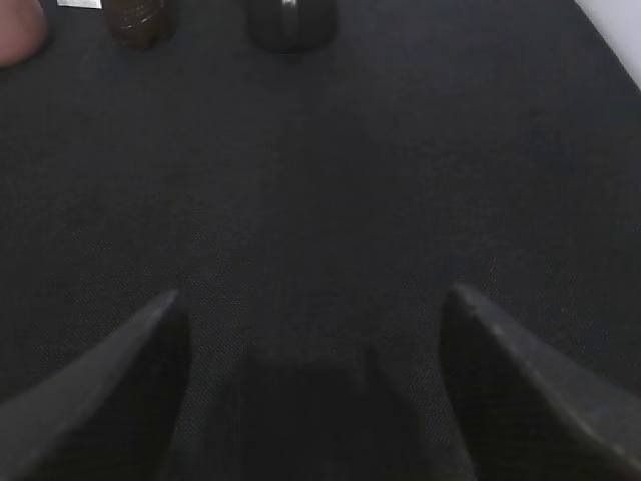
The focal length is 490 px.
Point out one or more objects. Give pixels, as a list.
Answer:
- upright cola (141, 20)

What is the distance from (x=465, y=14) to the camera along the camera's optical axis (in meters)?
0.388

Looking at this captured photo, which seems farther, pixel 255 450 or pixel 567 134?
pixel 567 134

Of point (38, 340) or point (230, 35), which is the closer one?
point (38, 340)

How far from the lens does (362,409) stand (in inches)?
8.39

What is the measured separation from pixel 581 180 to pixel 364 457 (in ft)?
0.645

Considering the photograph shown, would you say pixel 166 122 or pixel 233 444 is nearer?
pixel 233 444

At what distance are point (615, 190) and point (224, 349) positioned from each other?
229 millimetres

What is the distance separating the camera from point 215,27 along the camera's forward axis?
0.393 meters

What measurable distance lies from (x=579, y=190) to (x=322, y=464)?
0.664 ft

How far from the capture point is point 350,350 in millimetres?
229

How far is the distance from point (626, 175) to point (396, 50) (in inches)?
6.93

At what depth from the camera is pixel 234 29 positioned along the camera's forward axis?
0.390 m

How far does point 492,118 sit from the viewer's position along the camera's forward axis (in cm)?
31.9

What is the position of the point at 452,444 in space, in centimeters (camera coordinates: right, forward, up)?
(5.3, 20.3, -9.1)

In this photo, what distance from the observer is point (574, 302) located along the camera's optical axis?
239 mm

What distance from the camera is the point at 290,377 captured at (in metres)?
0.223

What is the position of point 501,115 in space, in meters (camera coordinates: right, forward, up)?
(0.115, 0.320, 0.069)
